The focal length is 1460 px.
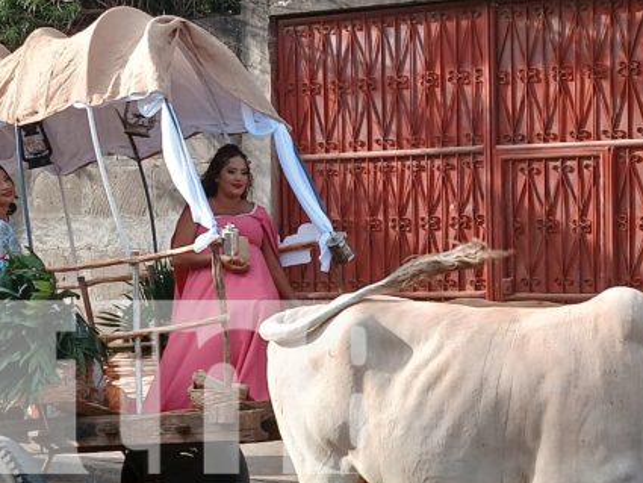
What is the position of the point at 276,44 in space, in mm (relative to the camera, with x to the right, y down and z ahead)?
(-326, -1416, 10573)

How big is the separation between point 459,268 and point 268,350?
34.2 inches

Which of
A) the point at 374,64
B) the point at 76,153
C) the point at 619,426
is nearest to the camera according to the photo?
the point at 619,426

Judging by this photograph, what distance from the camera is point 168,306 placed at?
7474 mm

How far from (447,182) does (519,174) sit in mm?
545

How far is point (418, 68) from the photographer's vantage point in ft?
32.9

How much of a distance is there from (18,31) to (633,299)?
7.36 meters

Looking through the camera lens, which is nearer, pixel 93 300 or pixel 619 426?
pixel 619 426

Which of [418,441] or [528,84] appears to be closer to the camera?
[418,441]

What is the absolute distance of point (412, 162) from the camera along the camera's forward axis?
10.1 meters

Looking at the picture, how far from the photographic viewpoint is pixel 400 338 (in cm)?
554

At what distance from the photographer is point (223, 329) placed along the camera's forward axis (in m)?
6.54

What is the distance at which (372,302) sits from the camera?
19.0 ft

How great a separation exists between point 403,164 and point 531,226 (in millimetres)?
1072

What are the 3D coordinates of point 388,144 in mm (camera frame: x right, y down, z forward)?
(463, -673, 10167)

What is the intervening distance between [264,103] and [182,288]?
99cm

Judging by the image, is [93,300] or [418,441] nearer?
[418,441]

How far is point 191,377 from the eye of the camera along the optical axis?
21.9ft

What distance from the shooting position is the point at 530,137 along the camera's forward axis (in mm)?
9575

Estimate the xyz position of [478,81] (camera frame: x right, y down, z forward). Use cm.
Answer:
(105, -107, 977)

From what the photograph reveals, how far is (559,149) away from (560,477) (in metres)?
4.75

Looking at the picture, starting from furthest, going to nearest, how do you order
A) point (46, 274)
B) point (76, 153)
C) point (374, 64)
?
point (374, 64) > point (76, 153) > point (46, 274)

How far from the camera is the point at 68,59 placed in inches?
273
